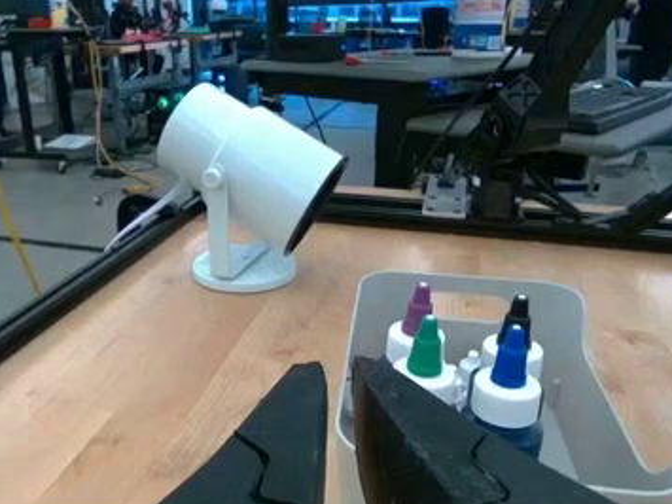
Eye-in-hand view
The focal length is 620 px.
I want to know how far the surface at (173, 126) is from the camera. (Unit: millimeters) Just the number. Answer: 546
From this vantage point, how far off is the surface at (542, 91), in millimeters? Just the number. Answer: 652
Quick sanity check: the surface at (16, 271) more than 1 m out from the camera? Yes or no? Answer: Yes.
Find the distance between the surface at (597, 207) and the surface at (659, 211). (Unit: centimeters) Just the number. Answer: 8.1
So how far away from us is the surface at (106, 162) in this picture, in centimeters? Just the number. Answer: 375.4
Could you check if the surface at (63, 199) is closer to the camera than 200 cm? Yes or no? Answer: No.
